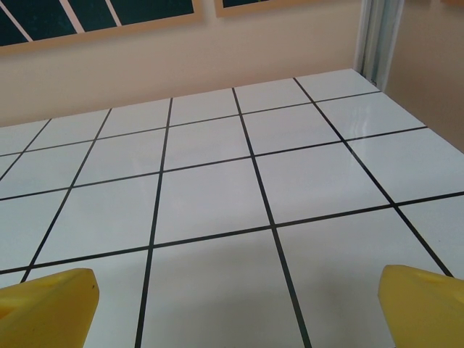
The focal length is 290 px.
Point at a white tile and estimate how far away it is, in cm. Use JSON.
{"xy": [218, 293], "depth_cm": 19.2}
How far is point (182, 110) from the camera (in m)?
0.420
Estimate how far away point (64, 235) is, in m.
0.252
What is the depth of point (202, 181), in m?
0.286
